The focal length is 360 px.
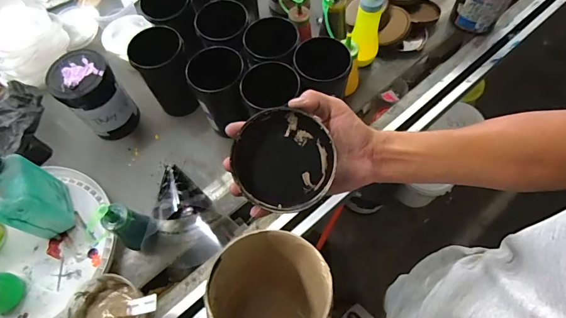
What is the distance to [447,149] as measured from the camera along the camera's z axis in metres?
0.401

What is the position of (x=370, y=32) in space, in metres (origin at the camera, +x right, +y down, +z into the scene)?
(0.179, -0.257, 0.740)

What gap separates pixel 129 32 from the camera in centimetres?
80.5

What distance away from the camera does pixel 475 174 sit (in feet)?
1.315

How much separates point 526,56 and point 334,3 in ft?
4.548

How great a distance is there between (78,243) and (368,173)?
1.769ft

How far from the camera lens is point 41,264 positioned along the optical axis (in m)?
0.637

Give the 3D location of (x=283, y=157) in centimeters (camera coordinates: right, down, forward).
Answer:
(0.0, -0.2, 39.6)

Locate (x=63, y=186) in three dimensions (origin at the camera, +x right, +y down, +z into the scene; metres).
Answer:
(-0.411, 0.051, 0.680)

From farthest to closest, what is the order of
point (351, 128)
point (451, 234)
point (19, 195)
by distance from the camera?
point (451, 234), point (19, 195), point (351, 128)

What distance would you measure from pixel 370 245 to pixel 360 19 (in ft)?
3.140

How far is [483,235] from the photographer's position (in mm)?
1382

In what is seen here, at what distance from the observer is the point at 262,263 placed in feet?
1.318

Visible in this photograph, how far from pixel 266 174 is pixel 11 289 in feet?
1.705

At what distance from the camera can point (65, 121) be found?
0.774m

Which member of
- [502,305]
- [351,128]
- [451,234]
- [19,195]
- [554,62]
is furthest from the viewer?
[554,62]

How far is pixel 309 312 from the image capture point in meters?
0.393

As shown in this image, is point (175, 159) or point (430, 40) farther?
point (430, 40)

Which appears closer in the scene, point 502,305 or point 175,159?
point 502,305

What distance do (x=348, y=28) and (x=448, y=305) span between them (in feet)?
2.103

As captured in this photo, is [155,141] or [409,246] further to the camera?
[409,246]

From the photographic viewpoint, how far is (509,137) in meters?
0.390

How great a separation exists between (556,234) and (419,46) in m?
0.638
